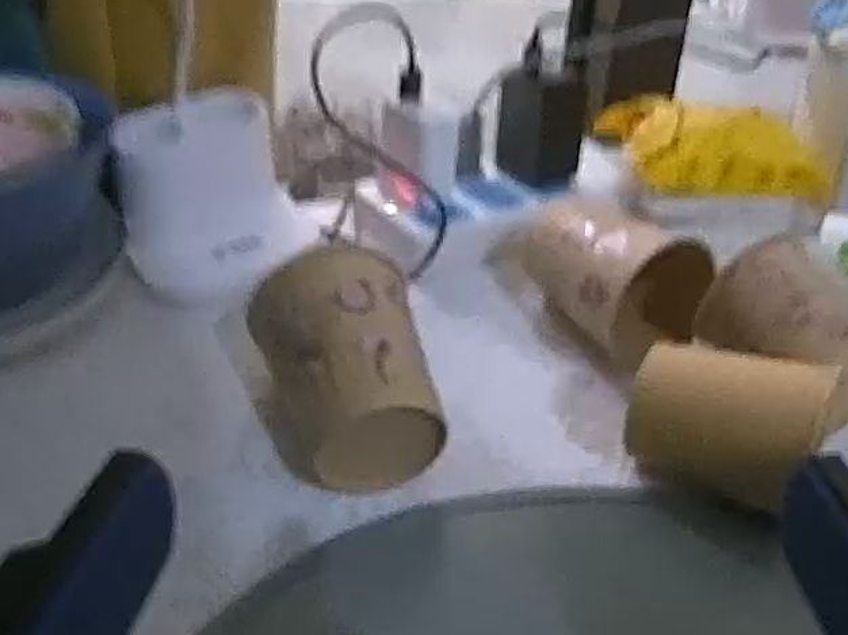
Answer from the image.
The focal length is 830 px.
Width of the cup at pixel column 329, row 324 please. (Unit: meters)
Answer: 0.060 meters.
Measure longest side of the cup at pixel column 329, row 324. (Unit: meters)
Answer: 0.100 meters.
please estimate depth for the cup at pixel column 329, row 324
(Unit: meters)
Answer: 0.315 meters.
